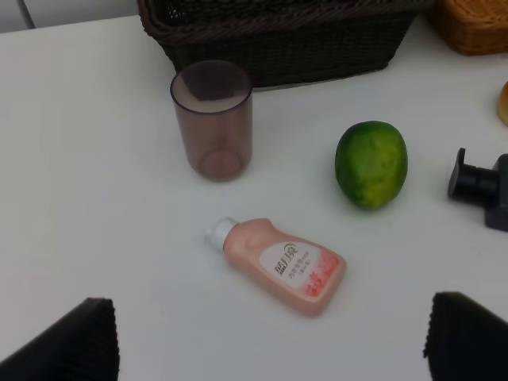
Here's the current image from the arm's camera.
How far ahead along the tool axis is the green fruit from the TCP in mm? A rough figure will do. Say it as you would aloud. Two hundred eighty-six millimetres.
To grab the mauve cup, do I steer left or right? Left.
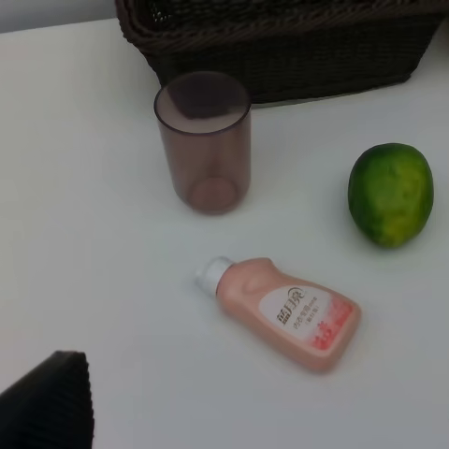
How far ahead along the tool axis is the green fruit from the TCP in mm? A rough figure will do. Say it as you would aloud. Two hundred eighty-seven millimetres.
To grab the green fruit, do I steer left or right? Right.
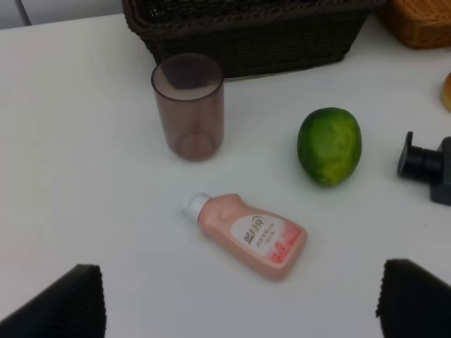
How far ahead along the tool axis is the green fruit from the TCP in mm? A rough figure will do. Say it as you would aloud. Two hundred eighty-eight millimetres.
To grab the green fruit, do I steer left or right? Right.
